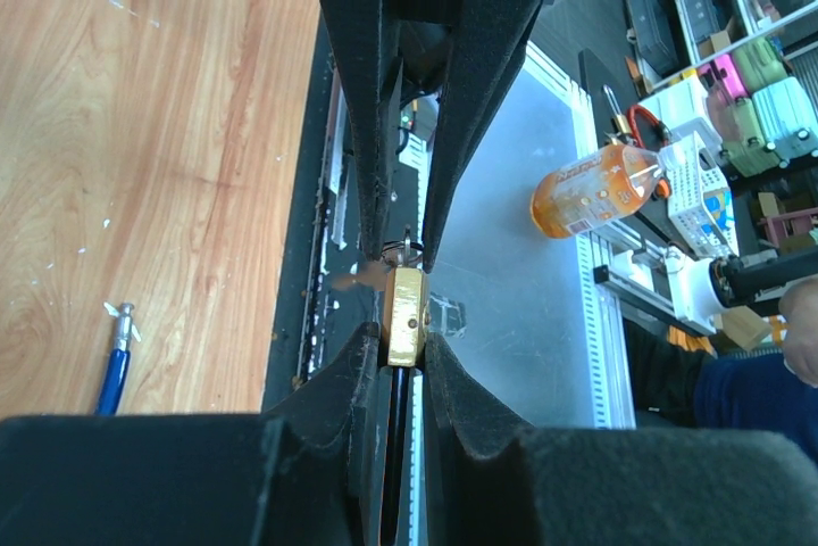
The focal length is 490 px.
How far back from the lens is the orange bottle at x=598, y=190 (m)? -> Approximately 0.647 meters.
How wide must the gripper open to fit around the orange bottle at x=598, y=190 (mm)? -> Approximately 93 millimeters.
